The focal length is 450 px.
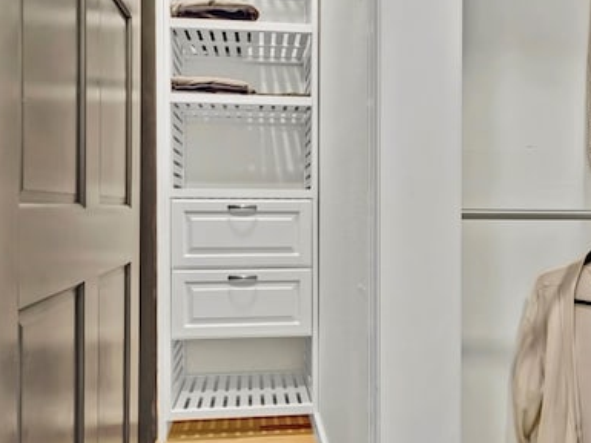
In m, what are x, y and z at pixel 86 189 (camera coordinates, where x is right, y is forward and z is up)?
(-0.46, 0.99, 0.07)

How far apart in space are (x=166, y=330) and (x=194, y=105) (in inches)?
35.9

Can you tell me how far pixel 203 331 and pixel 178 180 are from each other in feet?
2.15

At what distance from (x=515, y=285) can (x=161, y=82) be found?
138cm

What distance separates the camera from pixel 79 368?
980 millimetres

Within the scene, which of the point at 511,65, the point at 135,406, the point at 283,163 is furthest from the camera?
the point at 283,163

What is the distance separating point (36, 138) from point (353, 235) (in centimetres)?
72

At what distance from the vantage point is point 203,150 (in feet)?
6.76

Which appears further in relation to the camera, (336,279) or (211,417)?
(211,417)

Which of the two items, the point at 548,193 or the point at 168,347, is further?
the point at 168,347

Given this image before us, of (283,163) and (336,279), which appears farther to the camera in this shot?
(283,163)

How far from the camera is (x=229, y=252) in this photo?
1.78 m

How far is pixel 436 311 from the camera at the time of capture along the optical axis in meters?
0.91

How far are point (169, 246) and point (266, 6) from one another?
1.23 meters

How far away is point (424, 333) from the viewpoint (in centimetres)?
91

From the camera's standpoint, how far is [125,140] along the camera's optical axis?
52.9 inches

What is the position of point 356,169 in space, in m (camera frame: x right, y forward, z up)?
(0.15, 1.09, 0.13)

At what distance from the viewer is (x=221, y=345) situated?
83.1 inches

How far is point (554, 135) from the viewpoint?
1.26m

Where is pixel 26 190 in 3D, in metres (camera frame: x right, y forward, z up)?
(-0.43, 0.73, 0.05)

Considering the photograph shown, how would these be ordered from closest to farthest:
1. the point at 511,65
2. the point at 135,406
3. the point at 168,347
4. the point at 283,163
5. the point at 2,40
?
1. the point at 2,40
2. the point at 511,65
3. the point at 135,406
4. the point at 168,347
5. the point at 283,163

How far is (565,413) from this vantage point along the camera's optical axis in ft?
3.77

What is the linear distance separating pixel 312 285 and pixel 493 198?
2.62ft
